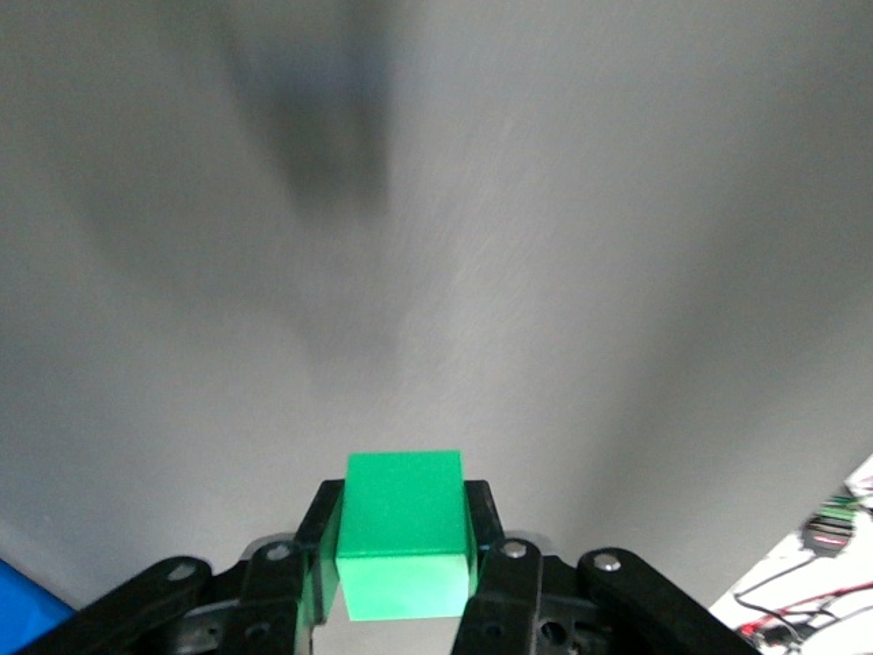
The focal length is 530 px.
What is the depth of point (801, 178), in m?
0.217
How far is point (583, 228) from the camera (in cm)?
22.3
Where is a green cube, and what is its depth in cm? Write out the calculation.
Position in the image: (404, 556)
Endpoints: (402, 454), (406, 617)
Apparent size = √((406 − 402)² + (617 − 454)²) = 163 px
Real size ≈ 4.4 cm
Depth = focal length × real size / apparent size = 530 × 4.4 / 163 = 14.3 cm
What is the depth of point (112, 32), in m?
0.162
